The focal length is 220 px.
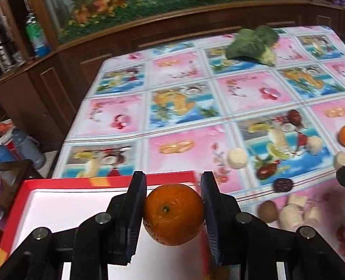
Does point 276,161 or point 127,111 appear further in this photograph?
point 127,111

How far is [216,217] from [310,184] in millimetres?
221

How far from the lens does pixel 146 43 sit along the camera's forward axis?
1.242 m

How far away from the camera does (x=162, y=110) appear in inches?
16.16

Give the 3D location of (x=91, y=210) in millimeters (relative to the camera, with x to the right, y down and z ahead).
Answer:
(-107, 95, 264)

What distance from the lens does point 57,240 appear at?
72 millimetres

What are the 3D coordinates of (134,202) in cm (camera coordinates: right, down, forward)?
(-1.7, 2.8, 9.4)

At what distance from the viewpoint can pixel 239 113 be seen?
0.359m

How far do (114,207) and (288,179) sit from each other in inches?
8.68

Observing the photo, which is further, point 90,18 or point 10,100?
point 10,100

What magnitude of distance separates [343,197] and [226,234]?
9.34 inches

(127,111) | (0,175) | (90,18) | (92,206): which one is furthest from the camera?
(90,18)

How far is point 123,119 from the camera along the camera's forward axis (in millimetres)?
412

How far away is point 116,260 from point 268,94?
1.296ft

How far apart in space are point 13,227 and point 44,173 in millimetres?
1429

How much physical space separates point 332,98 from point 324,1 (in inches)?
56.16

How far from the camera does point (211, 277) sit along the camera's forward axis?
188 millimetres

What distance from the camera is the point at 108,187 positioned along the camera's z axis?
0.278 metres

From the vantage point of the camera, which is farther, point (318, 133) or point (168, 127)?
point (168, 127)

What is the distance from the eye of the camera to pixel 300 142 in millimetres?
285

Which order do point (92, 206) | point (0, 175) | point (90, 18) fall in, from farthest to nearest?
point (90, 18)
point (0, 175)
point (92, 206)

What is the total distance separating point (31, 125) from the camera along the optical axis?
142.9cm

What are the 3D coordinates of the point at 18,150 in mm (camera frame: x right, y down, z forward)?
(-1165, 108, 1329)
